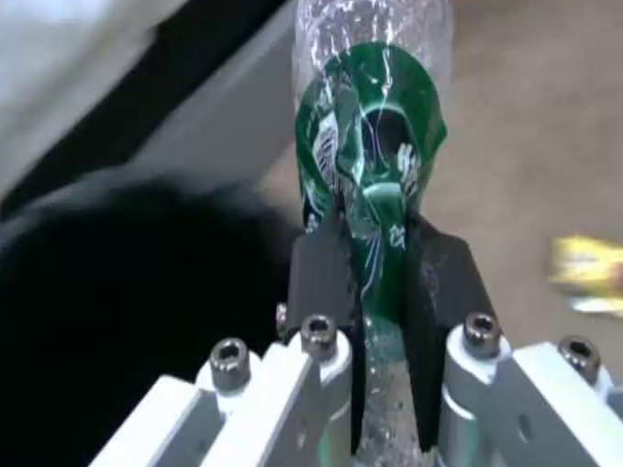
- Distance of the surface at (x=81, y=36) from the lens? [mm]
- 601 millimetres
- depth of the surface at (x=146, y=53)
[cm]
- 73.1 centimetres
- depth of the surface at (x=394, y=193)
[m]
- 0.119 metres
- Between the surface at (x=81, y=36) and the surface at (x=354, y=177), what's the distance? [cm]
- 60.5 centimetres
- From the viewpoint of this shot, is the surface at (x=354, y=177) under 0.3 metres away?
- yes
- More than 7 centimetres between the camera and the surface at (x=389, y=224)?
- yes
